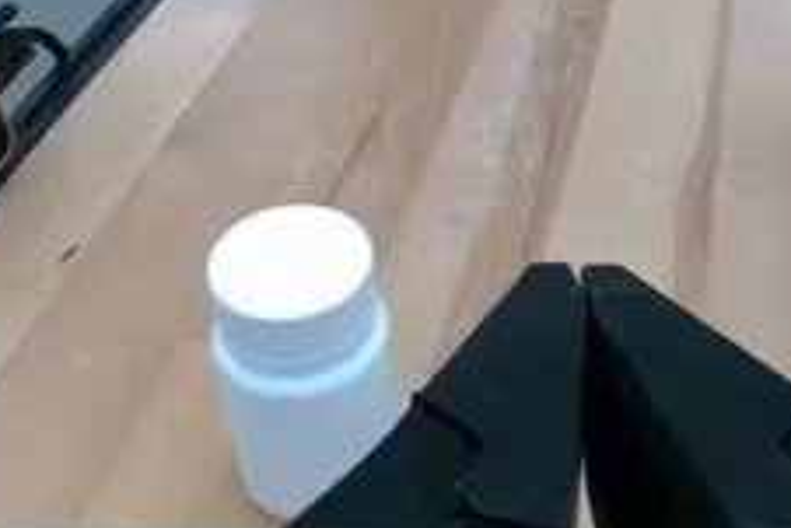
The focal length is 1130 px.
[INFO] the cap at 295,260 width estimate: 3.4 centimeters
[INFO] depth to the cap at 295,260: 24.1 centimeters
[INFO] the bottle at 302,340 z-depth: 23.5 centimeters
